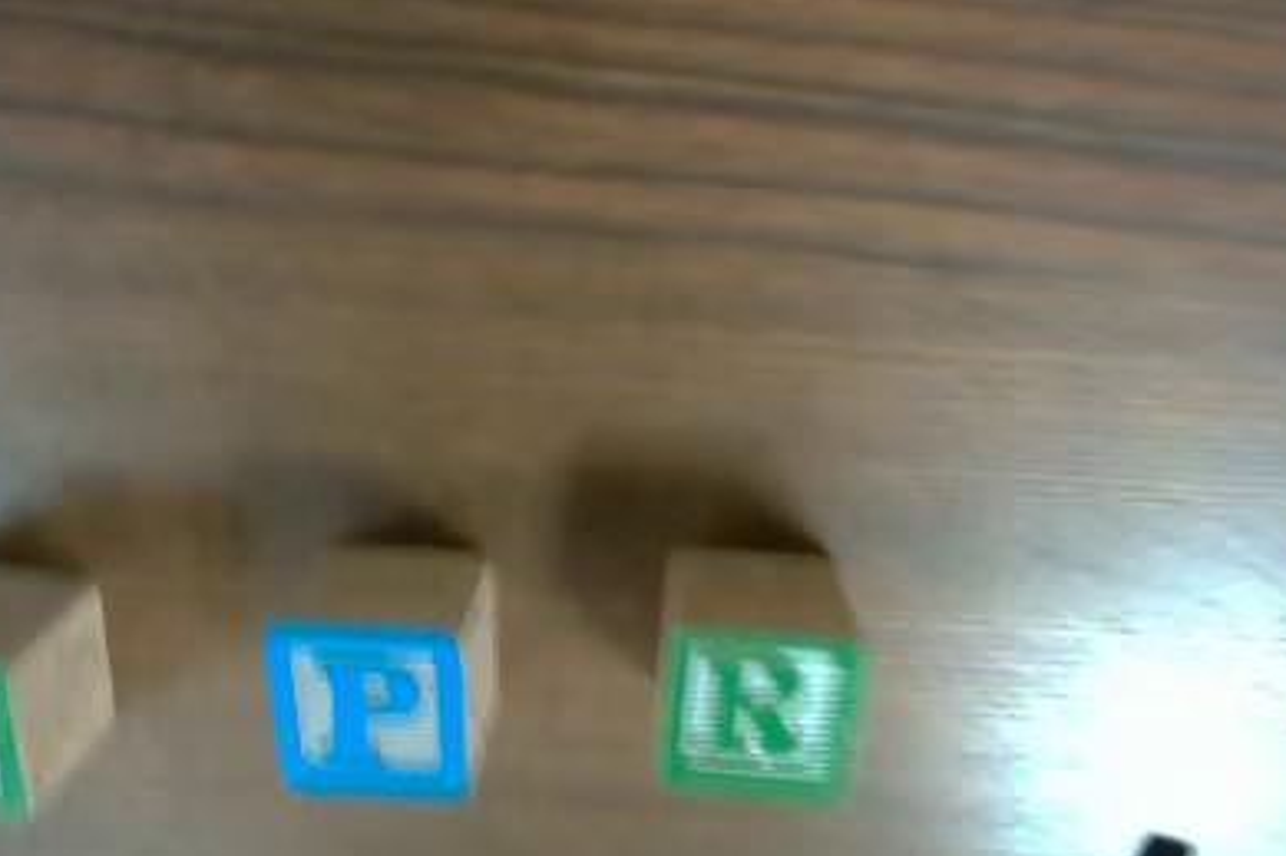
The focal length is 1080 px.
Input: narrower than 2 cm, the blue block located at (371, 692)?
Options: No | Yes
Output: No
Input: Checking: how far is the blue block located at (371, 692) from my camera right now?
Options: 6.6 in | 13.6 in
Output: 6.6 in
